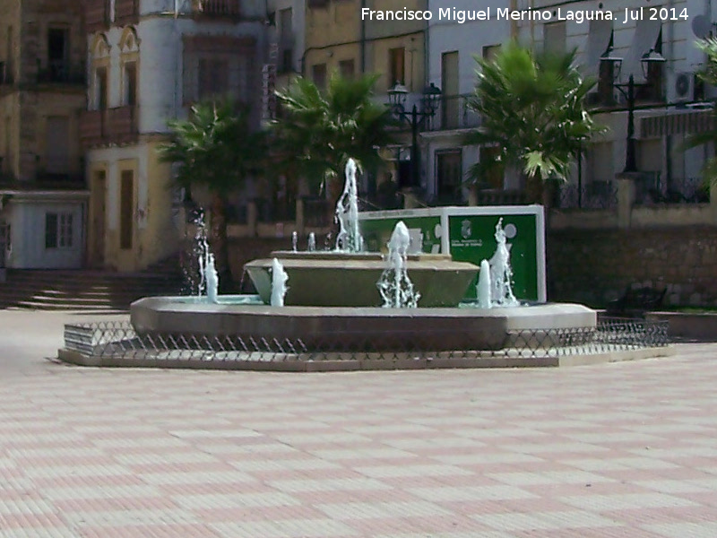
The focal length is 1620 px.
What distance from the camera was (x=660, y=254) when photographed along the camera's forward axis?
3459 cm

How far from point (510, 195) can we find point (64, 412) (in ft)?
77.5

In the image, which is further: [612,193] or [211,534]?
[612,193]

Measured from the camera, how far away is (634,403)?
1694 cm

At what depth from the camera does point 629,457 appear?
12.5 meters

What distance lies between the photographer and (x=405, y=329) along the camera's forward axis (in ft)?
69.9

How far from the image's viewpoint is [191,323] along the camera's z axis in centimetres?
2186

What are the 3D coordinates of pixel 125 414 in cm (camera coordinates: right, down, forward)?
(-221, 139, 1542)

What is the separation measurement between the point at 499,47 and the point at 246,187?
10657mm

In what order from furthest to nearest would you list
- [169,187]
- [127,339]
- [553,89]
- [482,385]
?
[169,187]
[553,89]
[127,339]
[482,385]

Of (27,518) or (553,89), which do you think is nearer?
(27,518)

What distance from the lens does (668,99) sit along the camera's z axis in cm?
3791

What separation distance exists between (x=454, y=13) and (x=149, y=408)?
30.7m

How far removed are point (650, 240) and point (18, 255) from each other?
27.0 m

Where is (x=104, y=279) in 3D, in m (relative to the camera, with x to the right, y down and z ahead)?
(-7.45, 0.30, 47.50)

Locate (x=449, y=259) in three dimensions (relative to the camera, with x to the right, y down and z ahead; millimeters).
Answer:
(1370, -142, 24391)

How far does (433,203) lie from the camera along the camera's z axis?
4350 centimetres

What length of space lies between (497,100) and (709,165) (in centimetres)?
662

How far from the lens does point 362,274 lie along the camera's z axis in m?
23.0

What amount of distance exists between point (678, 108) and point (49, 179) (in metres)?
25.6

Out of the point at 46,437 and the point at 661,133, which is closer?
the point at 46,437

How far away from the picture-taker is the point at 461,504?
10.2m

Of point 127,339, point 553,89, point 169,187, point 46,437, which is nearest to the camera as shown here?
point 46,437
